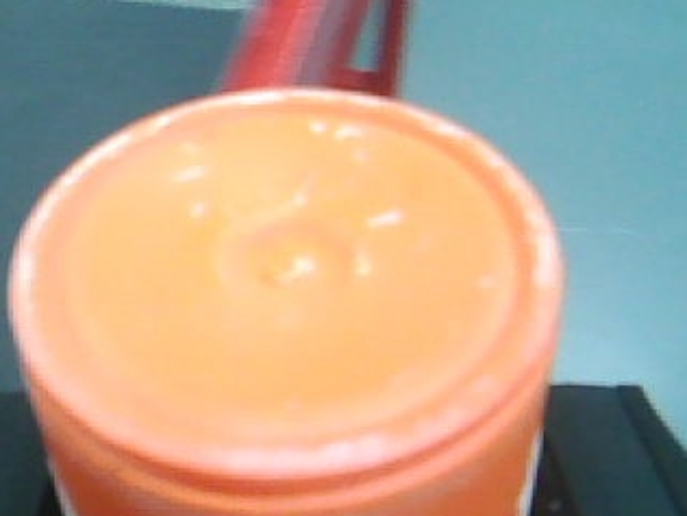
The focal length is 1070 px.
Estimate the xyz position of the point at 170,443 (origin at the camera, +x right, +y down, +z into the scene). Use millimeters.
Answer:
(-13, 13, 80)

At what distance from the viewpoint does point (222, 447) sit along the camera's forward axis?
0.259ft

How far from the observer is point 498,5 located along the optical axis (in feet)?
6.032

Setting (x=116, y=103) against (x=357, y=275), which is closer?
(x=357, y=275)

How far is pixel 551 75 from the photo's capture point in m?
1.739

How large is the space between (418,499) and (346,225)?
1.03 inches

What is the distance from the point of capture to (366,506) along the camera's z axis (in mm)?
80

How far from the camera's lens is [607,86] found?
1735mm

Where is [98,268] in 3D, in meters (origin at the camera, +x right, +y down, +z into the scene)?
(-0.021, 0.001, 0.093)

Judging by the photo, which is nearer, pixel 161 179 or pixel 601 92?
pixel 161 179

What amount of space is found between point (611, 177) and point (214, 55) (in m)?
1.095

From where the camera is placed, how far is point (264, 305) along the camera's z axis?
9.0 centimetres

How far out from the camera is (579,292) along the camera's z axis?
1.483m

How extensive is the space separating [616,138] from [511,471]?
164.1 centimetres

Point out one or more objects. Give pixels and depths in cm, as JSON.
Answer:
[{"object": "orange cylindrical capacitor", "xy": [285, 266], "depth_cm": 9.3}]

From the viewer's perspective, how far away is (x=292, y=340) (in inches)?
3.41

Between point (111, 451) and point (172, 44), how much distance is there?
0.576 m

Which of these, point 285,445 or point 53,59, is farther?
point 53,59
